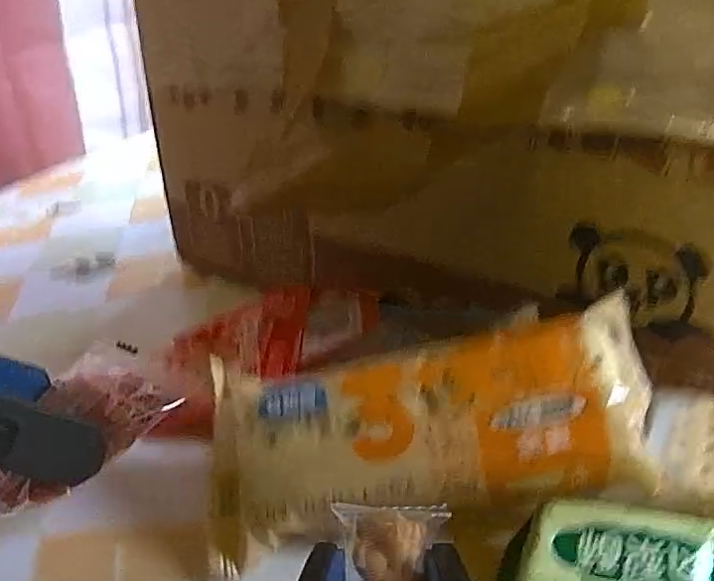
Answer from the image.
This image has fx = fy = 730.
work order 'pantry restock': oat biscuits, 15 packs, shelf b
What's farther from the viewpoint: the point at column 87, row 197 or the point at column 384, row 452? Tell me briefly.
The point at column 87, row 197, I'd say.
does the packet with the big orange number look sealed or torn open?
sealed
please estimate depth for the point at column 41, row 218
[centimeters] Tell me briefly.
50.2 cm from the camera.
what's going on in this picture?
several packaged snacks lie on a checked tablecloth in front of a big cardboard box, with a small clear packet at the bottom between dark gripper tips.
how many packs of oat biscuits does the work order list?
15 packs
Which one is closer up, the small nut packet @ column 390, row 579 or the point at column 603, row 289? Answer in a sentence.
It's the small nut packet @ column 390, row 579.
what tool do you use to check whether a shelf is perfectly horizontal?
a spirit level
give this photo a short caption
snack packets beside a cardboard box
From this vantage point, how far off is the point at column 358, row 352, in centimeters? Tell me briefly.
Around 24.5 cm.
